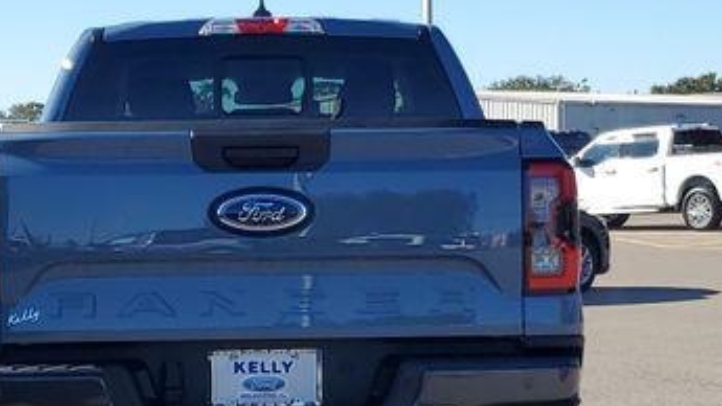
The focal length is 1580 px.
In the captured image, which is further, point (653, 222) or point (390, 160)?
point (653, 222)

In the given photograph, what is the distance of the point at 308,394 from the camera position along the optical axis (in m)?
4.85

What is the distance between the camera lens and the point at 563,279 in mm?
4910

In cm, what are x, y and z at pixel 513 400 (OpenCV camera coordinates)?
(47, 60, 483)

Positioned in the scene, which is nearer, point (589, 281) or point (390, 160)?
point (390, 160)

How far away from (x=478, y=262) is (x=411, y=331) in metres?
0.30

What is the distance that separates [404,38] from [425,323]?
6.68ft

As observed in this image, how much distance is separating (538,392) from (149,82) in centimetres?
242

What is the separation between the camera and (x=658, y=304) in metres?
14.9

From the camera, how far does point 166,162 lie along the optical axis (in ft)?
15.9

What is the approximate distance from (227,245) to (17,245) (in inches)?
24.8

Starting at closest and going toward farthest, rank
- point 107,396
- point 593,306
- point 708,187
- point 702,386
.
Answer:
point 107,396
point 702,386
point 593,306
point 708,187

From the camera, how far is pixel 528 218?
4.89 m

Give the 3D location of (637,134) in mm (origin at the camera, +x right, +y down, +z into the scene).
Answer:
(5117, -1258, 29421)

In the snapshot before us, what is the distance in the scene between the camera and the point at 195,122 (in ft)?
16.5

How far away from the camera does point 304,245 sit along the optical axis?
4.81 metres

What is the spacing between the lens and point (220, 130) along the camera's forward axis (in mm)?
4889

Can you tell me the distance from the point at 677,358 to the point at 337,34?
5403 mm

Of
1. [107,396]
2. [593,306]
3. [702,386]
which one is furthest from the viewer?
[593,306]

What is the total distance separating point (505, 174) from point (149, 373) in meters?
1.25

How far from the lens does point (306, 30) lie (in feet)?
21.0

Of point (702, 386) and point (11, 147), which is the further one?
point (702, 386)

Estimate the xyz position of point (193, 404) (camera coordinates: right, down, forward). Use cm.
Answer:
(-51, 62, 484)
